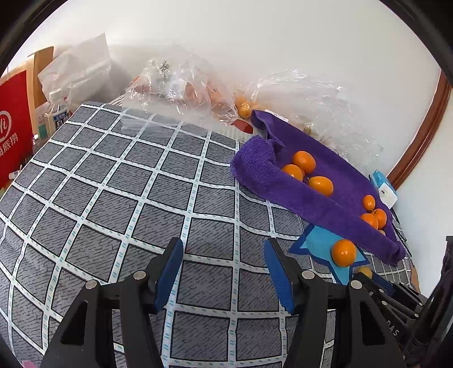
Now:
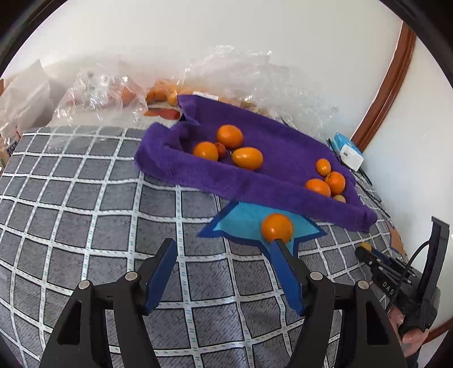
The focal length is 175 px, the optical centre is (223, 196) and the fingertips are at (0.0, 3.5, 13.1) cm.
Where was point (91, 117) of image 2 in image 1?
[170, 109]
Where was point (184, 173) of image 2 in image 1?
[277, 191]
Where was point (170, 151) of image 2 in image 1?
[273, 167]
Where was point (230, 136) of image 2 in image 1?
[307, 162]
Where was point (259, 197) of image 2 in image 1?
[331, 223]
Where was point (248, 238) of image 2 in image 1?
[322, 258]
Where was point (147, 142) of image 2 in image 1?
[247, 153]
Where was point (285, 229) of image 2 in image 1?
[352, 253]
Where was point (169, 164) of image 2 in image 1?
[268, 179]
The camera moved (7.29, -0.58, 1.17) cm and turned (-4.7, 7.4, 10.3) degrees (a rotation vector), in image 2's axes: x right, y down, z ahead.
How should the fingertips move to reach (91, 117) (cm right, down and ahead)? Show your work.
Same point in image 1: (170, 109)
Lens distortion: too large to triangulate
Depth by eye ~ 18.9 cm
Right of the camera ~ -20.2 cm
Down from the camera ~ -12.0 cm
From the fingertips = (right, down, depth) - fingertips = (-20.2, -12.0, 18.9) - (0.0, 3.5, 13.1) = (-20.2, -15.5, 5.8) cm
If I closed now, would that point be between the fingertips? no
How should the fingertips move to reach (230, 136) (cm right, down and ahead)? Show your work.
Same point in image 1: (307, 162)
Lens distortion: too large to triangulate
Depth by eye ~ 23.9 cm
Right of the camera ~ 1.0 cm
Down from the camera ~ -8.6 cm
From the fingertips = (right, down, depth) - fingertips = (1.0, -8.6, 23.9) - (0.0, 3.5, 13.1) = (1.0, -12.1, 10.8) cm
If I closed now, would that point be between the fingertips? no
